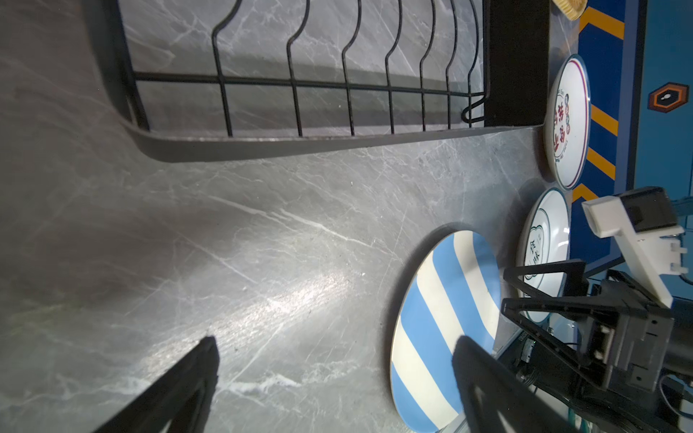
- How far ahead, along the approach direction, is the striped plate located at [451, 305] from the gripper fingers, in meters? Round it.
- 0.14m more.
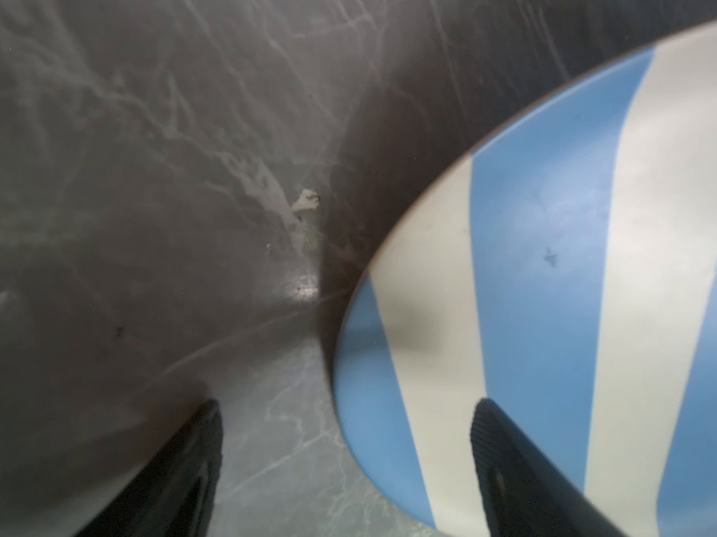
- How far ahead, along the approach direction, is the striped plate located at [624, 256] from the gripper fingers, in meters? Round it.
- 0.02m more.
